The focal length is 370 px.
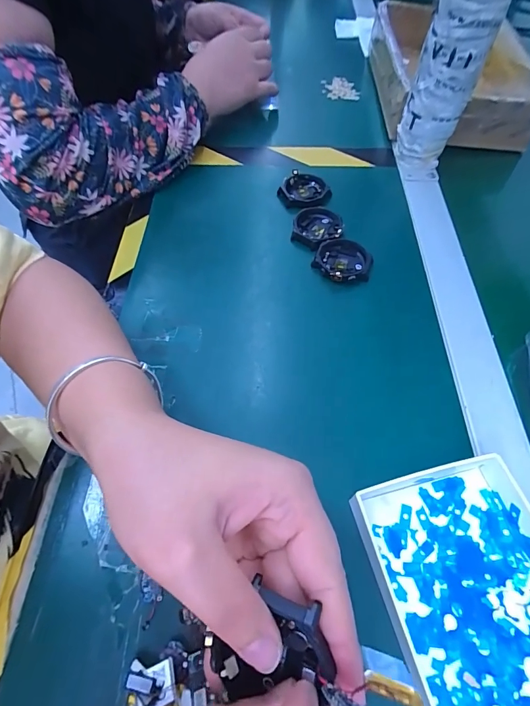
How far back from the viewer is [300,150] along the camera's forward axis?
46.9 cm

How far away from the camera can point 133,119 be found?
0.397 meters

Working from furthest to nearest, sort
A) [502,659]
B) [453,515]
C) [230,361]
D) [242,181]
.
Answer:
1. [242,181]
2. [230,361]
3. [453,515]
4. [502,659]

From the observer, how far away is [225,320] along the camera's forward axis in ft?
1.111

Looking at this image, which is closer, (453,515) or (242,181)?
(453,515)

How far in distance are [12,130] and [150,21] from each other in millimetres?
330

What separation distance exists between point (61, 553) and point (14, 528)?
0.084 metres

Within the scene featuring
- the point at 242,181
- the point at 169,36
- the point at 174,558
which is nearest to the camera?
the point at 174,558

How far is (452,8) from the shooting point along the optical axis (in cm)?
31.4

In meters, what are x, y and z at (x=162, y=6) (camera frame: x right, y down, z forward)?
(-0.158, -0.537, 0.574)

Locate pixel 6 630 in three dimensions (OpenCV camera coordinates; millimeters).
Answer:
(-147, 157, 210)

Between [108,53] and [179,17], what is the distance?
0.478 ft

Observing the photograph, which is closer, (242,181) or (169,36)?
(242,181)

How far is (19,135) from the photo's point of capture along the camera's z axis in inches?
13.14

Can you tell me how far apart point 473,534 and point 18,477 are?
13.40 inches

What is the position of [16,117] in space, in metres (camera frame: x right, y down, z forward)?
(-0.218, -0.207, 0.325)

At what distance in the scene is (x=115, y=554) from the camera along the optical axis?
23.2cm

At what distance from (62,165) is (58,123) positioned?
35 mm

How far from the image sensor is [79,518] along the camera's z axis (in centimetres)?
24.2

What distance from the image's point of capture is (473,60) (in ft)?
1.123

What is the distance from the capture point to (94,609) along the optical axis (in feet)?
0.714

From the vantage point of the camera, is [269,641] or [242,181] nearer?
[269,641]

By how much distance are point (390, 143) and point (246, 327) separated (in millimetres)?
339
